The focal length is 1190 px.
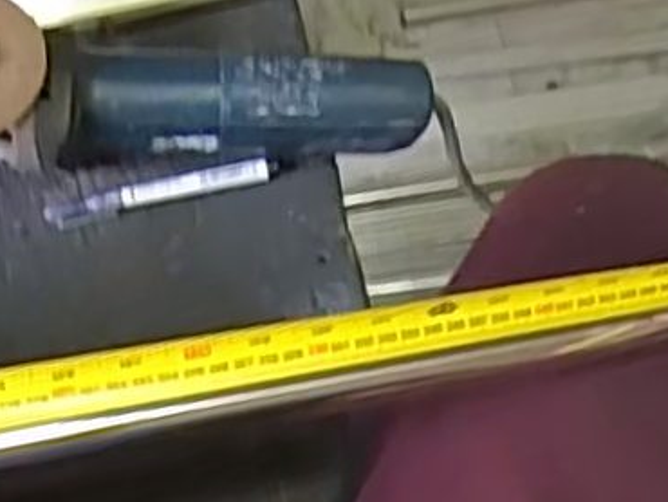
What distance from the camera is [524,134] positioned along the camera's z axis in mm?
1137

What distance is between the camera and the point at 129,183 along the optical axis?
67.5 centimetres

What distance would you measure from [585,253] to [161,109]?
0.764 feet

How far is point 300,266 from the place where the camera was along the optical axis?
666mm

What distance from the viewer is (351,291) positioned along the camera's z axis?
671 millimetres

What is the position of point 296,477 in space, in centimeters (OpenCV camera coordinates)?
(-2.0, 11.9, 63.5)

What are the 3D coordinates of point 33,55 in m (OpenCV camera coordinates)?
(-0.155, -0.101, 0.602)

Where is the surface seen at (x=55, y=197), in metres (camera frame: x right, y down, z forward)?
(-0.159, -0.030, 0.671)

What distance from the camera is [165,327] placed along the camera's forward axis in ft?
2.15

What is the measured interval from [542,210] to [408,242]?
513mm

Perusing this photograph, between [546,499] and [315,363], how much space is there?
0.10m

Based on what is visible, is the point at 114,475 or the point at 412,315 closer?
the point at 412,315

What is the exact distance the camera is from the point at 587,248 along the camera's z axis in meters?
0.58

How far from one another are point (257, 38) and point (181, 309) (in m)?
0.17

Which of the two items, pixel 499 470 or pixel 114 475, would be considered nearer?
pixel 499 470

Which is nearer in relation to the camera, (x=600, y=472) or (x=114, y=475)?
(x=600, y=472)

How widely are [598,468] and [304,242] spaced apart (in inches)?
9.69

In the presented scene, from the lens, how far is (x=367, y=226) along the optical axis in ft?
3.71

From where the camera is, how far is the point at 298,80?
641 mm

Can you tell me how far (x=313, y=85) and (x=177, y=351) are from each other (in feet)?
0.76

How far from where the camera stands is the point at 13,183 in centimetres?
67.1
